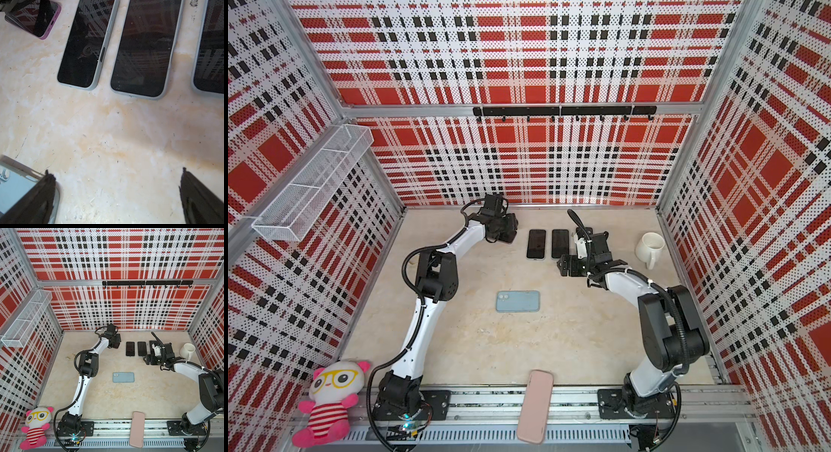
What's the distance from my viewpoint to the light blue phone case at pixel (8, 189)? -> 23.5 centimeters
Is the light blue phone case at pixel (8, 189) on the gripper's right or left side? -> left
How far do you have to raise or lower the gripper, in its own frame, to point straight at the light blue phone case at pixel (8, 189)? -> 13.6 centimeters down
